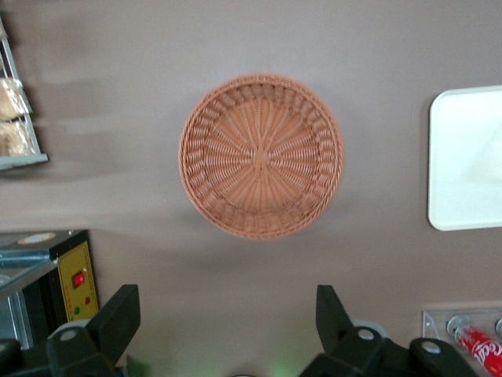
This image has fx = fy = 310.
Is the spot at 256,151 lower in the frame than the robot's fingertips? no
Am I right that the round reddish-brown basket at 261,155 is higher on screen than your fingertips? yes
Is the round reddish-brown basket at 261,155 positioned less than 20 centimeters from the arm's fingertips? no
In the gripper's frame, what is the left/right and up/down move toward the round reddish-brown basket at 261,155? right: 3.1 centimeters; up: 5.2 centimeters
